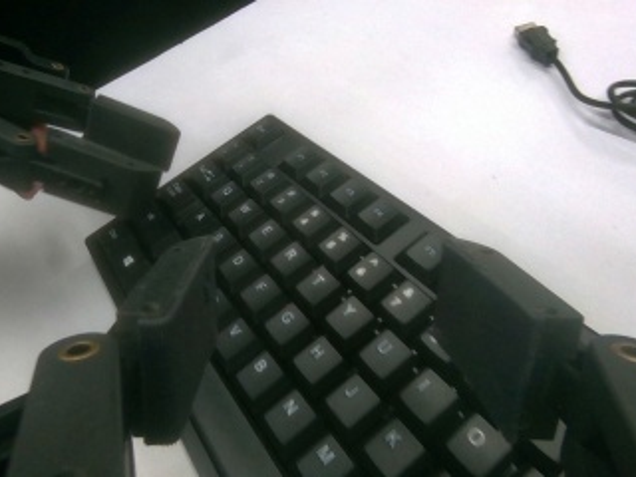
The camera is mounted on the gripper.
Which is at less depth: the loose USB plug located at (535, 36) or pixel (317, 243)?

pixel (317, 243)

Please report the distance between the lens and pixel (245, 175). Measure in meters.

approximately 0.221 m

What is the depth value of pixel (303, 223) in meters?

approximately 0.192 m

